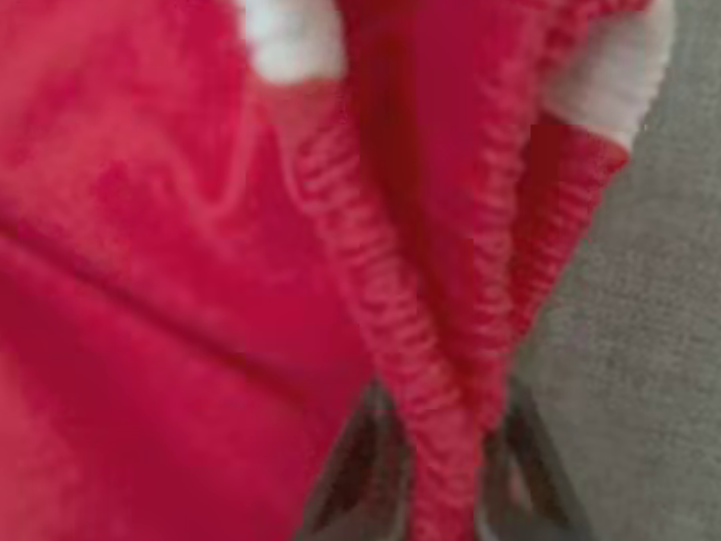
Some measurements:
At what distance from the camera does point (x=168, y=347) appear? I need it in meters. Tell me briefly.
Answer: Close to 0.116 m.
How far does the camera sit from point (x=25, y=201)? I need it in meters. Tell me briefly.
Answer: Maybe 0.122 m.
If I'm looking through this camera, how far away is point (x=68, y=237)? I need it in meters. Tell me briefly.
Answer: Its depth is about 0.120 m.
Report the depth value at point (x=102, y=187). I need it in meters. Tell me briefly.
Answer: About 0.117 m from the camera.
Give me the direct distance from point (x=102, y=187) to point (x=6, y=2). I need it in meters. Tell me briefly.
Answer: Around 0.028 m.
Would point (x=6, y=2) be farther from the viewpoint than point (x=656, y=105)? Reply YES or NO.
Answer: YES
